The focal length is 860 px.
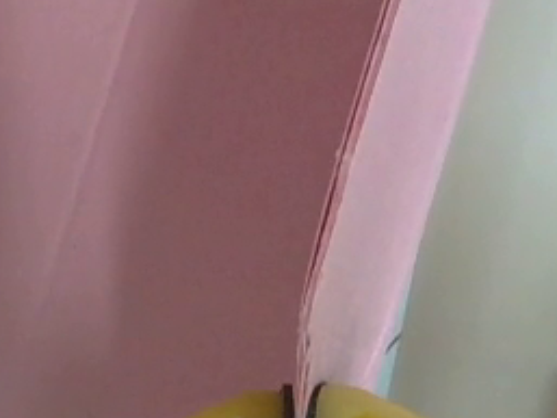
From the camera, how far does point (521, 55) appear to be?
0.508 meters

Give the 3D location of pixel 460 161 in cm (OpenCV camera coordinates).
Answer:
(11.5, -3.1, 54.2)

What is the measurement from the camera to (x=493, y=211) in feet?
1.785

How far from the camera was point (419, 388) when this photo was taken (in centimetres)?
60.5

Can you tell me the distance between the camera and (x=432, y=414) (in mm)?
608

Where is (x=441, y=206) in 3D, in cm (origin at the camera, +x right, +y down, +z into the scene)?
(10.5, -0.2, 55.7)

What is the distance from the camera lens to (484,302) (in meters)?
0.565

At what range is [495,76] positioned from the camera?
51.8 cm

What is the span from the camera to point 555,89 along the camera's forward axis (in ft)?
1.657

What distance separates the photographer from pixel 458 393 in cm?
59.4

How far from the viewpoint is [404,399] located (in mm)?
613
